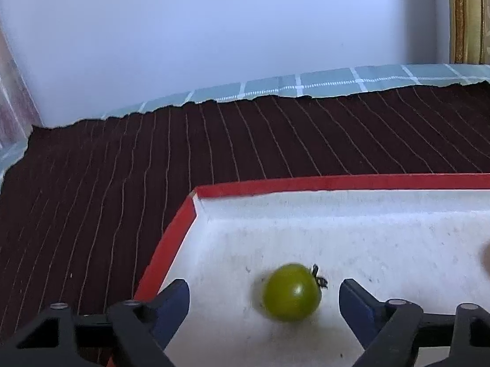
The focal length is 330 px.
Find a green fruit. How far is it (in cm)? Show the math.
Location: (291, 293)
Opposite edges: (291, 321), (297, 263)
Size in the image = √((297 − 291)² + (321 − 263)²) = 58 px
True size ≈ 3.3 cm
Depth = focal length × true size / size in the image = 330 × 3.3 / 58 = 18.8 cm
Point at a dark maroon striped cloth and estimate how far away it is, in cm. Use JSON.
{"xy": [75, 224], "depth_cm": 30.3}
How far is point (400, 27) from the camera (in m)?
0.613
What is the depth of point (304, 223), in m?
0.247
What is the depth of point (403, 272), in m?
0.199
